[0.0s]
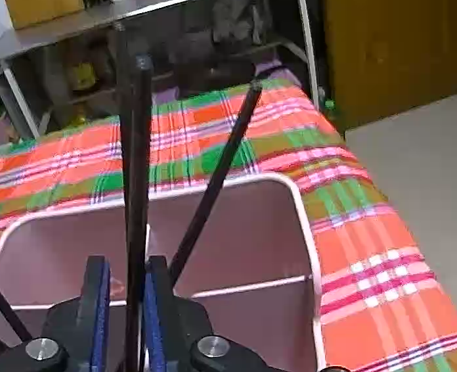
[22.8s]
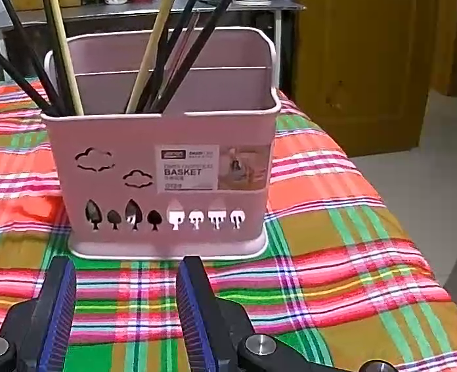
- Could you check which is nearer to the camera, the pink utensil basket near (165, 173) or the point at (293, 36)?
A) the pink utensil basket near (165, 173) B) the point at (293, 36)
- A
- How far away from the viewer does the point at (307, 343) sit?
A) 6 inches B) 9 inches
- B
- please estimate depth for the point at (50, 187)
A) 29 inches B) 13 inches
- B
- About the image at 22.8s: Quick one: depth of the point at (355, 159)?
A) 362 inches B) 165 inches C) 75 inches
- C
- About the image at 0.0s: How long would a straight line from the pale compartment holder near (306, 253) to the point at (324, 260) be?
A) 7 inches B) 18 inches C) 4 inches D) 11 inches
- A
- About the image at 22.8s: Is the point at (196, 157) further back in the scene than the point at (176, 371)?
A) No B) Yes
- B
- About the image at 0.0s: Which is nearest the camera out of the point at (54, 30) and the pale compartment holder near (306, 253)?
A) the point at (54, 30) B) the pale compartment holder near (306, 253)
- B
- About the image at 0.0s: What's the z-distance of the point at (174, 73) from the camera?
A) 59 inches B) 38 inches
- A
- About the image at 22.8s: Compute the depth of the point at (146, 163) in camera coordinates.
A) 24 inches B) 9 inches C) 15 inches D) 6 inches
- B
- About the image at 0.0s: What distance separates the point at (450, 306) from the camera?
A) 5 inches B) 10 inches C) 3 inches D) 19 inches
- B
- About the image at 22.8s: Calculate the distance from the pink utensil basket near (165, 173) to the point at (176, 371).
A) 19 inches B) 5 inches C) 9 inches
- B
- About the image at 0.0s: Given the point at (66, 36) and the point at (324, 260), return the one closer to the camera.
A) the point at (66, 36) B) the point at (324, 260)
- B
